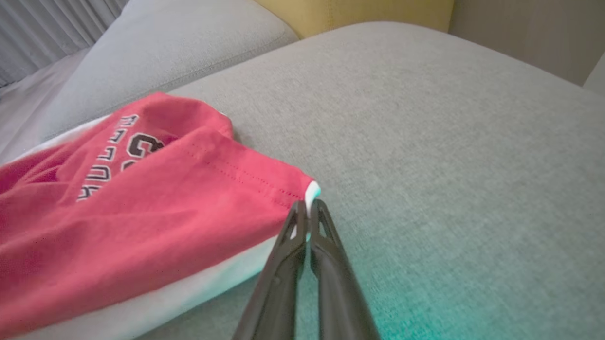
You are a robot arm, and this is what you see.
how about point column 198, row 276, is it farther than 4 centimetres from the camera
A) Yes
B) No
A
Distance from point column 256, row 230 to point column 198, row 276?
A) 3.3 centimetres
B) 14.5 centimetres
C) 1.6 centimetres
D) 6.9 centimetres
A
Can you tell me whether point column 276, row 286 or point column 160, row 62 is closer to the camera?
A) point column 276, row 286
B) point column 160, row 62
A
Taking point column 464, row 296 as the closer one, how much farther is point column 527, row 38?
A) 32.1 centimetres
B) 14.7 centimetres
A
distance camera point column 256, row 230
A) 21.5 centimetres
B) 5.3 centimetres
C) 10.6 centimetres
C
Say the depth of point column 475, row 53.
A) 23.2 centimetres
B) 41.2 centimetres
A
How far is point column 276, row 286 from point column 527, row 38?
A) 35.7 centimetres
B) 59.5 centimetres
B
